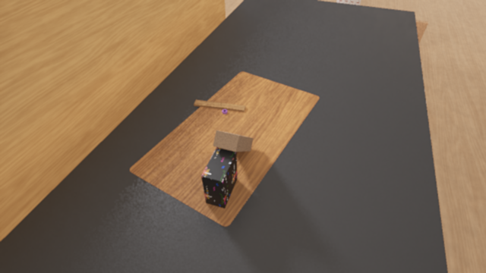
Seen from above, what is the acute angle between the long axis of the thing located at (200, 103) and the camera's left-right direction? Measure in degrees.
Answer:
11°.
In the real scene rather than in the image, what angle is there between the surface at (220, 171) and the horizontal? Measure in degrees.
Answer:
0°.
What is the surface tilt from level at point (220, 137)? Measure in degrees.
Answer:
44°.
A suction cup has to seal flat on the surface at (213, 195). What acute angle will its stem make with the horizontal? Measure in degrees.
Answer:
0°.
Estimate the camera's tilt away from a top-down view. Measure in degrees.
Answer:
46°.
